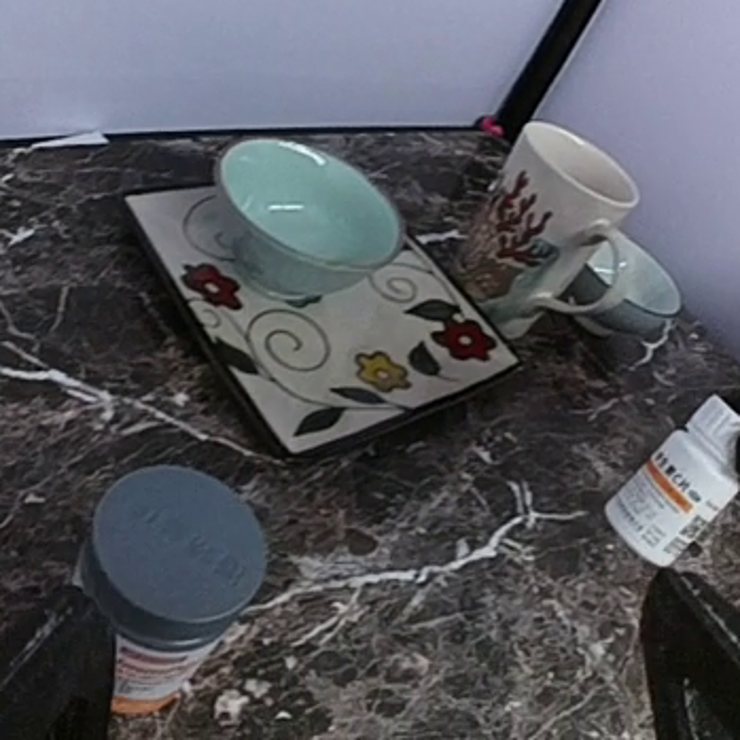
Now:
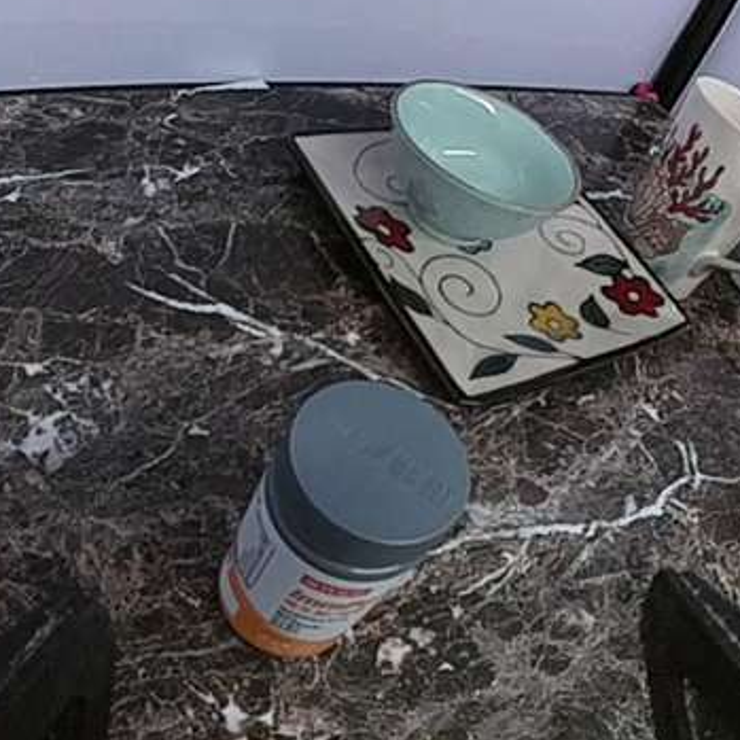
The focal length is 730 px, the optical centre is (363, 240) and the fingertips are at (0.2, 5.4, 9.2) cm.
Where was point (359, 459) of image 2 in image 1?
[157, 544]
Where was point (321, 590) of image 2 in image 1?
[140, 659]
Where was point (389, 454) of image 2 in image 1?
[186, 538]
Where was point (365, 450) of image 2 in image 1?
[163, 535]
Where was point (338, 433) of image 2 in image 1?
[137, 520]
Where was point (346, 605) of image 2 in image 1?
[167, 670]
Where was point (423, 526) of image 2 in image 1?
[223, 603]
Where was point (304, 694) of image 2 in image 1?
out of view
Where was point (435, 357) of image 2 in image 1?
[260, 416]
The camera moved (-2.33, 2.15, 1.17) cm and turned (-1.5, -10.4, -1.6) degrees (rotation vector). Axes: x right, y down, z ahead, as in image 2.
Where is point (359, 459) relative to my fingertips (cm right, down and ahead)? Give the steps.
Match in image 1: (157, 544)
Lens distortion: too large to triangulate
Depth by eye ≈ 18.4 cm
Right of the camera ≈ -0.1 cm
Down from the camera ≈ 5.7 cm
From the fingertips = (right, down, depth) − fingertips = (-0.1, 5.7, 18.4) − (0.2, 5.4, 9.2) = (-0.3, 0.3, 9.2) cm
Between the fingers? no
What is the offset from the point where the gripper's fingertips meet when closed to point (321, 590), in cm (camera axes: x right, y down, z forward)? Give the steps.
Match in image 1: (140, 659)
Lens distortion: too large to triangulate
Depth by eye ≈ 18.8 cm
Right of the camera ≈ -1.2 cm
Down from the camera ≈ 9.8 cm
From the fingertips = (right, down, depth) − fingertips = (-1.2, 9.8, 18.8) − (0.2, 5.4, 9.2) = (-1.4, 4.4, 9.6) cm
Between the fingers? no
